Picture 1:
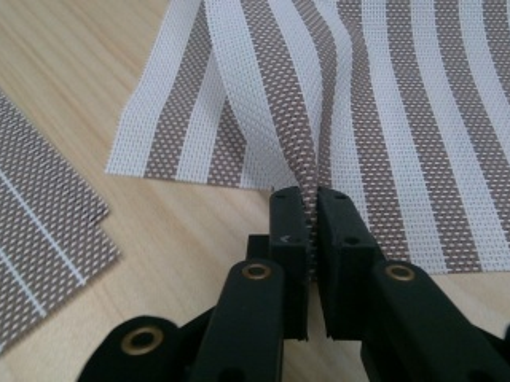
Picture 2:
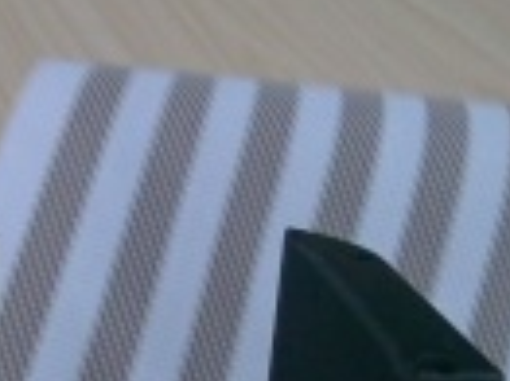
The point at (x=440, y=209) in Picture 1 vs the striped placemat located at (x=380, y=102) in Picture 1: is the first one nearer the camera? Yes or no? yes
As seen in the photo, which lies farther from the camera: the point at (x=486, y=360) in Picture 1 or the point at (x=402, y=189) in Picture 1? Looks like the point at (x=402, y=189) in Picture 1.
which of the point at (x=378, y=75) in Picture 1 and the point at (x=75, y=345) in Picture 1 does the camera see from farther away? The point at (x=378, y=75) in Picture 1 lies farther out.
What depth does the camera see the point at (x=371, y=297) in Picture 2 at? I'd say 8.9 cm.
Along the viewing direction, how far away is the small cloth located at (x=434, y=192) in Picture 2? That's 29.3 cm.
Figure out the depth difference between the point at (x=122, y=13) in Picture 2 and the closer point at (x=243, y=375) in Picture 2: About 8.1 cm.
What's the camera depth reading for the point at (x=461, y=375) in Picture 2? 7.6 cm from the camera.
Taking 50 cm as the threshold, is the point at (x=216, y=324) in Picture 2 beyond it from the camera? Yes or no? no
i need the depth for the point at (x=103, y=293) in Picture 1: 10.7 cm, roughly.
